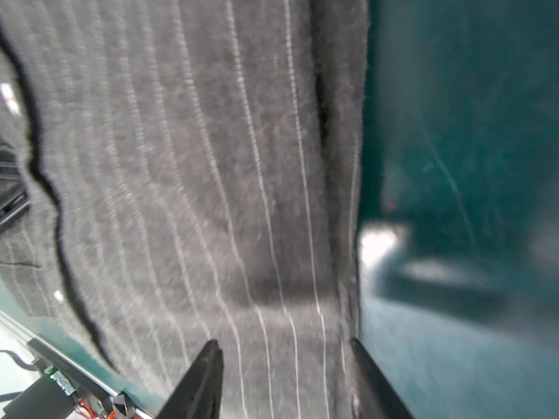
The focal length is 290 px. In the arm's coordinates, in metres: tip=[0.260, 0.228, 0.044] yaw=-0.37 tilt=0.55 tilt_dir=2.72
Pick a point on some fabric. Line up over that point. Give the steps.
Fabric: at (178, 59)
Going straight down, the gripper lands at: (301, 308)
Offset right in the picture: about -0.029 m
Offset up in the picture: about 0.083 m
Picture right, in the arm's axes = (cos(yaw), sin(yaw)) = (cos(-0.37), sin(-0.37)) = (0.932, -0.362)
Picture up, in the arm's axes = (-sin(yaw), cos(yaw)) = (0.362, 0.932)
Move = offset right * picture right + offset up * picture up = -0.029 * (0.932, -0.362) + 0.083 * (0.362, 0.932) = (0.003, 0.088) m
New position = tip + move = (0.260, 0.228) + (0.003, 0.088) = (0.263, 0.316) m
Distance to move = sqrt(0.003^2 + 0.088^2) = 0.088 m
Lined up before moving (within 0.02 m)? 0.088 >= 0.02, so no
